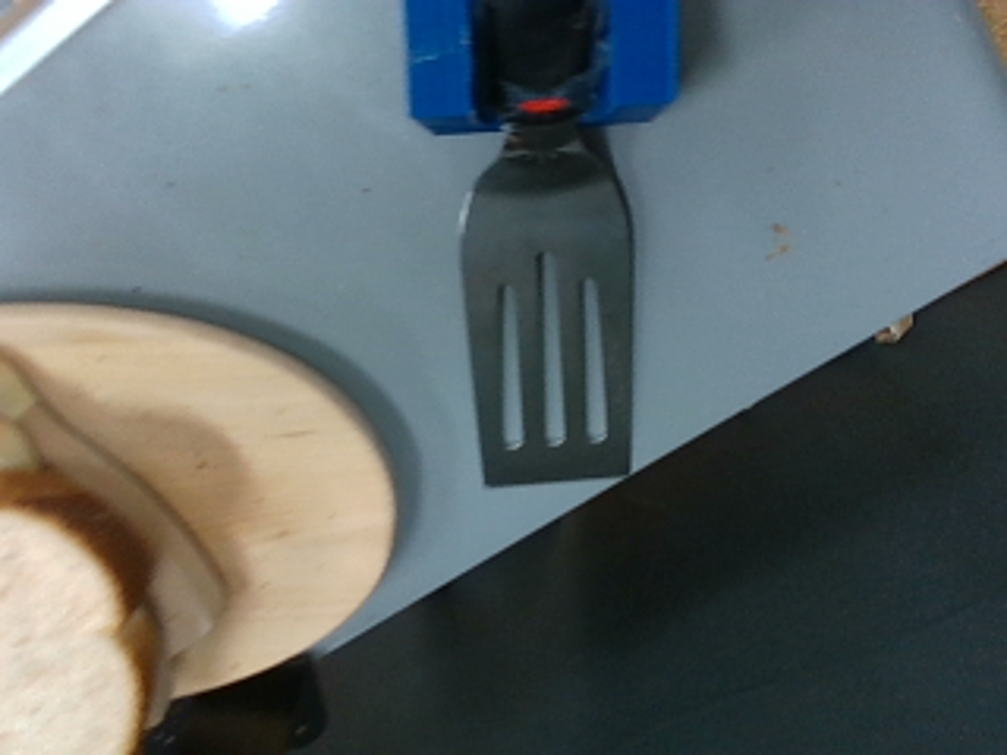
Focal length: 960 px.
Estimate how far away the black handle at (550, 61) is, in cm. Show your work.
Physical size ≈ 2.1 cm
Endpoints: (479, 61), (593, 61)
Size in the image = 593 − 479 = 114 px
Depth = focal length × physical size / size in the image = 960 × 2.1 / 114 = 17.7 cm
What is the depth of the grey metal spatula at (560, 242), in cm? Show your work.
Physical size ≈ 4.1 cm
Endpoints: (464, 242), (630, 242)
Size in the image = 630 − 464 = 166 px
Depth = focal length × physical size / size in the image = 960 × 4.1 / 166 = 23.7 cm
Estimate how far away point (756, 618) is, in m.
0.409
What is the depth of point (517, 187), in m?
0.227
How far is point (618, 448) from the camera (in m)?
0.267
